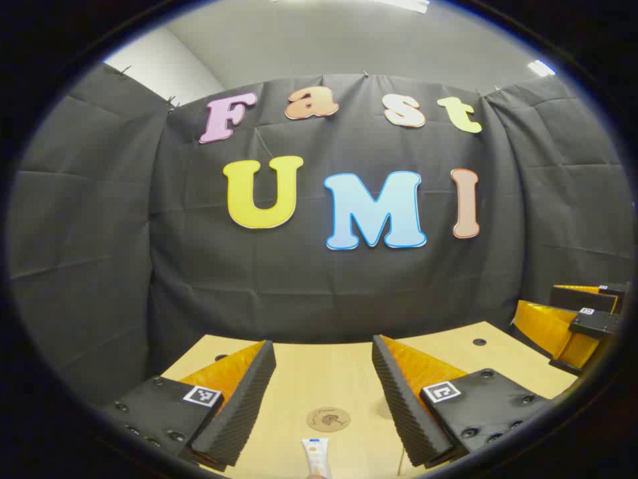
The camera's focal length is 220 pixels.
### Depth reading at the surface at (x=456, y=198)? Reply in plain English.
I'd estimate 0.834 metres.

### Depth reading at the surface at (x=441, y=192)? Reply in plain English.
I'd estimate 0.846 metres.

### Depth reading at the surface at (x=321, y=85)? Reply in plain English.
I'd estimate 0.873 metres.

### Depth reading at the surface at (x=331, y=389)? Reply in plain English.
I'd estimate 0.431 metres.

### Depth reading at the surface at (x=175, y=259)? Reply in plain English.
I'd estimate 0.902 metres.

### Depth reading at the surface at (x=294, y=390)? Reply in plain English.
I'd estimate 0.424 metres.

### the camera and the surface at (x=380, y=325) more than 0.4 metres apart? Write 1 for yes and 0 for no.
1

